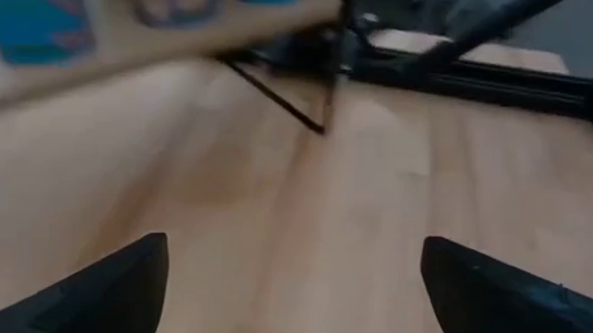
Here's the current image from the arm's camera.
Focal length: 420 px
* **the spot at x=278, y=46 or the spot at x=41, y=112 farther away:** spot at x=278, y=46
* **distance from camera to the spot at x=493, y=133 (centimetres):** 50.2
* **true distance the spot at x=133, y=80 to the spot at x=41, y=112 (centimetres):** 11.8
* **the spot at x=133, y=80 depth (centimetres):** 53.5
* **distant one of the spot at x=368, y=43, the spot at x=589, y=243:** spot at x=368, y=43
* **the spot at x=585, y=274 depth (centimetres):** 35.5
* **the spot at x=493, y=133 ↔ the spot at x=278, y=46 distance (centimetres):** 29.1
